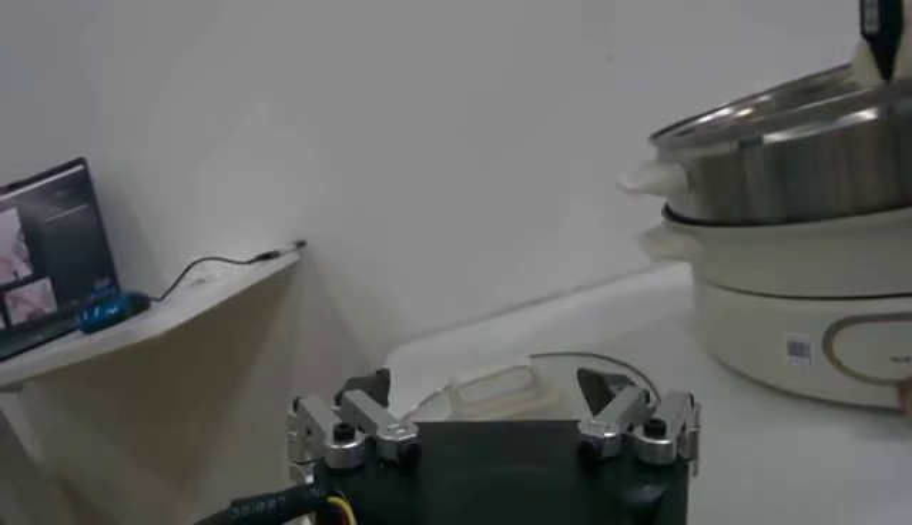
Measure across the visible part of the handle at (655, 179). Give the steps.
Real size ≈ 5.7 cm
Opposite edges: (619, 179), (686, 179)
Apparent size = 686 - 619 = 67 px
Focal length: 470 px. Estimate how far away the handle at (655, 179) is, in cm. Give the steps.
Distance = focal length * real size / apparent size = 470 * 5.7 / 67 = 40.0 cm
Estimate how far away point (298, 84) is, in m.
0.717
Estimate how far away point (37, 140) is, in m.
0.779
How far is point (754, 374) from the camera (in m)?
0.374
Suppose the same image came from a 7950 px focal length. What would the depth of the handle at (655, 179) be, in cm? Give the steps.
Distance = focal length * real size / apparent size = 7950 * 5.7 / 67 = 676.3 cm
